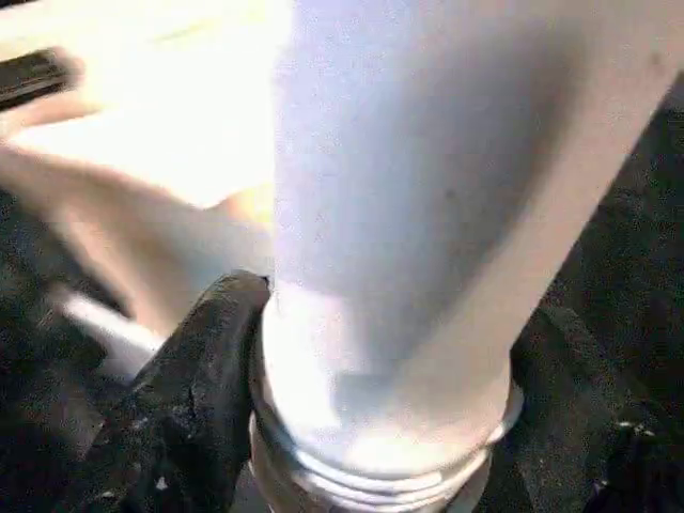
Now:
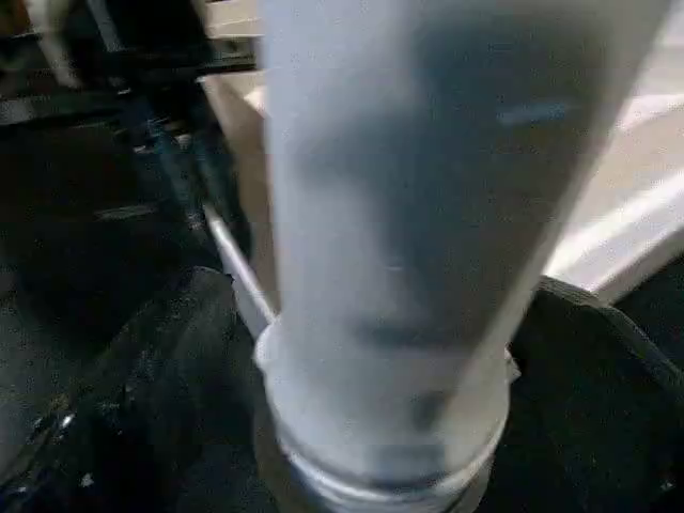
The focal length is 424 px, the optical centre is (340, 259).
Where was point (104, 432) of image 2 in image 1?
on the gripper
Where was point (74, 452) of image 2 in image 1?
on the gripper
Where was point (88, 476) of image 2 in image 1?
on the gripper
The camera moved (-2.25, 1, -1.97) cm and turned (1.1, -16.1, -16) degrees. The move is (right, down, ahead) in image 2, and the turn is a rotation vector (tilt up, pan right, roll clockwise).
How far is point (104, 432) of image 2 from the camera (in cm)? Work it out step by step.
Same point in image 1: it moves with the camera, so can't triangulate
Depth ≈ 5.3 cm
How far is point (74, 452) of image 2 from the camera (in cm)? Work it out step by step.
Same point in image 1: it moves with the camera, so can't triangulate
Depth ≈ 4.9 cm
